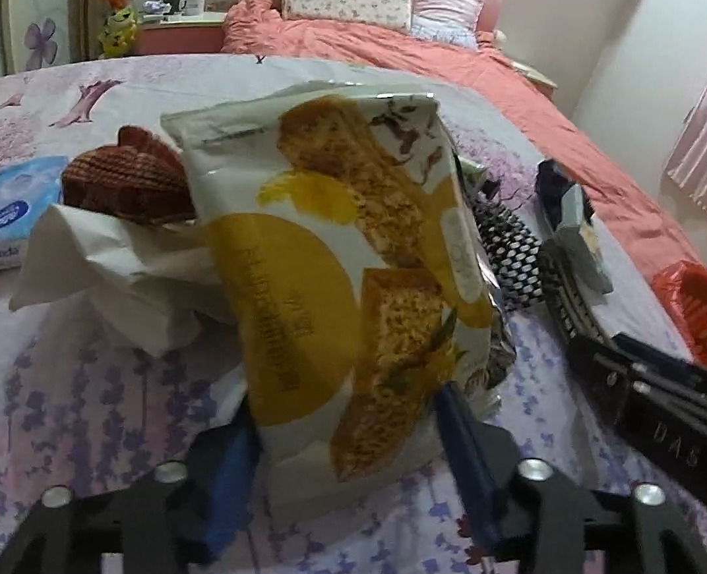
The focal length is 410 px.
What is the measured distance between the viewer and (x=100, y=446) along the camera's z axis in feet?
0.356

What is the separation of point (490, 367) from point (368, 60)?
144.6cm

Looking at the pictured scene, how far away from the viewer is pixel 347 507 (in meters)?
0.118

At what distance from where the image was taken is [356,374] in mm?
98

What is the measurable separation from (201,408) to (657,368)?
19.2cm

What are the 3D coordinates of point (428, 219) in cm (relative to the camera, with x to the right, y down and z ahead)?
(2.1, -1.9, 11.2)

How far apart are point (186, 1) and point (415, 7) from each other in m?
1.146

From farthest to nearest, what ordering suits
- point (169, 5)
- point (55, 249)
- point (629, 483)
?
point (169, 5) > point (629, 483) > point (55, 249)

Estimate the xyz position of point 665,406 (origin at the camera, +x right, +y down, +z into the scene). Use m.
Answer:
(0.096, 0.036, 0.094)

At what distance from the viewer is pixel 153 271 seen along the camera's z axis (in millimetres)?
98

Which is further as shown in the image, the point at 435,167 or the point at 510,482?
the point at 435,167

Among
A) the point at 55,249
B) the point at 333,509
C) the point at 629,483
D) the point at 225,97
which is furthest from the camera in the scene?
the point at 225,97

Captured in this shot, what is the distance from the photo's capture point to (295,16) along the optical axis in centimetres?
153.2

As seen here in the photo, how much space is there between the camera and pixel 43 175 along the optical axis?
160 mm

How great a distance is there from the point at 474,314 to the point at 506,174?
0.232m

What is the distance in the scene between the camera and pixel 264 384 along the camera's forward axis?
0.305 ft

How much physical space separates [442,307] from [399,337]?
1.6cm

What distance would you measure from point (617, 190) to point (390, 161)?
4.147 ft

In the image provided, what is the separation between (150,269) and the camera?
0.318 ft

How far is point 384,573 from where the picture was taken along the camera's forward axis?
10.4cm

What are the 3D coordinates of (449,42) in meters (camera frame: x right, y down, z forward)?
(0.489, -1.257, 1.769)

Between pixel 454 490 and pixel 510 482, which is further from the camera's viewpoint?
pixel 454 490

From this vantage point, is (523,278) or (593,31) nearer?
(523,278)
